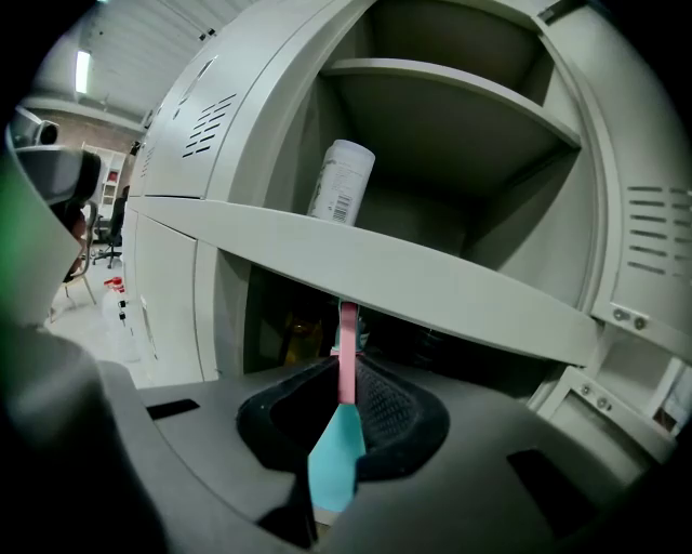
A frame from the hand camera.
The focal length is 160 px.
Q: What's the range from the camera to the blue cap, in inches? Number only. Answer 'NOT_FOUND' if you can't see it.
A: NOT_FOUND
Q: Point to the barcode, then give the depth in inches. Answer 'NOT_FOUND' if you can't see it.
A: column 342, row 208, 5.2 inches
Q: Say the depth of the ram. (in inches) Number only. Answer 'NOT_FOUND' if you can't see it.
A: NOT_FOUND
